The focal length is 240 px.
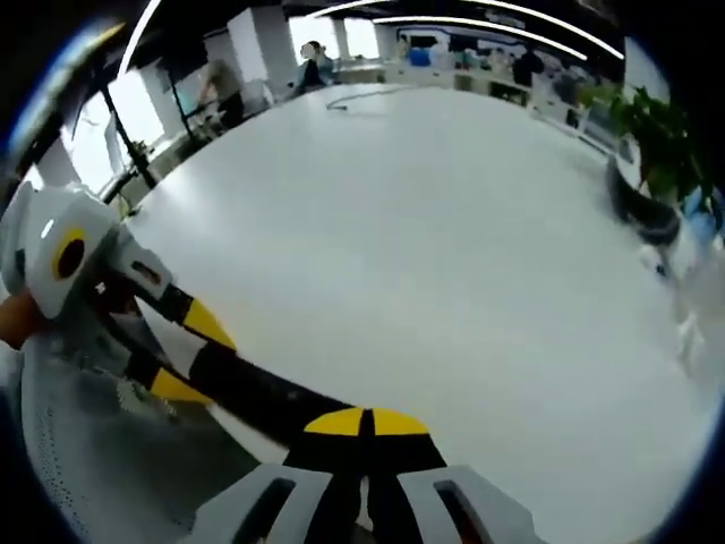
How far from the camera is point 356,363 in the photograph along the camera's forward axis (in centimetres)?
15.0

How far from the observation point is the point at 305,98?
2.456 ft

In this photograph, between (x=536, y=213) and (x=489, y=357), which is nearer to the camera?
(x=489, y=357)

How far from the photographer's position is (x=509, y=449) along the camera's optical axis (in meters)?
0.104

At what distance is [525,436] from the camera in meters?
0.105

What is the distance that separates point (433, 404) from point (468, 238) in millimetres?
143

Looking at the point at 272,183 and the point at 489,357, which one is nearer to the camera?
the point at 489,357

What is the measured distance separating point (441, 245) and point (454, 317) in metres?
0.069

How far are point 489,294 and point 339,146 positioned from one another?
12.82 inches

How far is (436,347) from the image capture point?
14.9 centimetres

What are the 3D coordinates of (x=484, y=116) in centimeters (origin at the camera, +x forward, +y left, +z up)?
(42.3, -29.8, 44.3)

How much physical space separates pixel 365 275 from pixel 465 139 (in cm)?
33.1

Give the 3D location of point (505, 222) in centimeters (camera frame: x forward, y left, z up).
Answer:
(20.3, -14.1, 7.1)

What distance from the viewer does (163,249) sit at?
262 mm

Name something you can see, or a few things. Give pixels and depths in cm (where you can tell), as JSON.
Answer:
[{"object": "remote", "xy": [266, 391], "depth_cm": 13.8}, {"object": "dark cable", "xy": [363, 96]}]

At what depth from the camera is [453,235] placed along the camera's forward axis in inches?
7.87

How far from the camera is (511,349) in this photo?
138 millimetres

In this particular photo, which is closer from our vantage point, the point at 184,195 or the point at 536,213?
the point at 536,213
